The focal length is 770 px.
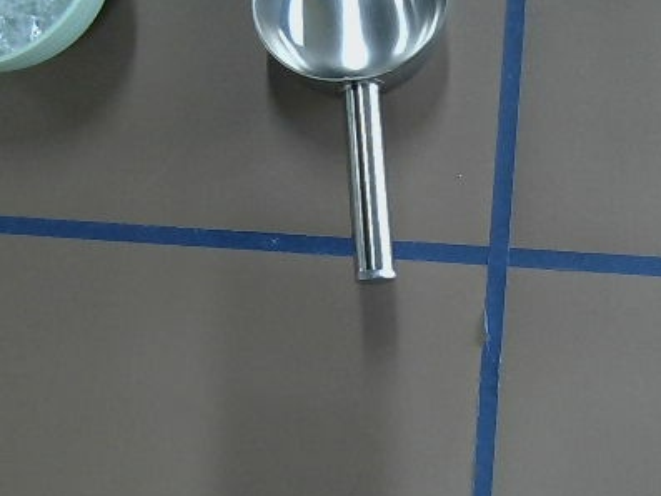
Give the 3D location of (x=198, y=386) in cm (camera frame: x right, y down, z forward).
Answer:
(-7.0, 7.4, 41.5)

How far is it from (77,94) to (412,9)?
0.625ft

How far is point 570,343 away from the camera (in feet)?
1.263

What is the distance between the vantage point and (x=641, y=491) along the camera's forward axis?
0.374m

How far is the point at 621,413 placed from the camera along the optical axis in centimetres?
37.8

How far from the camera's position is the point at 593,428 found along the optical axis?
0.380 m

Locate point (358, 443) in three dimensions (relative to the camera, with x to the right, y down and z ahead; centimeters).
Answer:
(1.5, 10.2, 39.9)

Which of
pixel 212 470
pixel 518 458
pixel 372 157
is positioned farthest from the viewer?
pixel 212 470

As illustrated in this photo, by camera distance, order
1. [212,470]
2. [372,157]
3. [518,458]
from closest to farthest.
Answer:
[372,157] → [518,458] → [212,470]

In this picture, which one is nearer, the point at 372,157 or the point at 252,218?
the point at 372,157

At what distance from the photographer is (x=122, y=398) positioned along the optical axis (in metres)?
0.421

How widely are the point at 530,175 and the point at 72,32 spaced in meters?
0.242

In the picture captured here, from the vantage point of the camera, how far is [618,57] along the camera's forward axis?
391mm

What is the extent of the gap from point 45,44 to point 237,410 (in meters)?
0.206

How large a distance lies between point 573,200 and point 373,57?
125mm

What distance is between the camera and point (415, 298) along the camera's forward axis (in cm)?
39.9

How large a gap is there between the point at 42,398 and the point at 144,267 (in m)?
0.090

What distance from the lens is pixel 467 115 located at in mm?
402

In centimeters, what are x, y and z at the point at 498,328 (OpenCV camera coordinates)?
(8.7, 4.2, 39.1)

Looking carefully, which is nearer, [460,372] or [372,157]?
[372,157]

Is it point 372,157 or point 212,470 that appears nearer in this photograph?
point 372,157

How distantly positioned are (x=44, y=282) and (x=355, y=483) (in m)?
0.201

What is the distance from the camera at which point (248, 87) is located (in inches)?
16.62
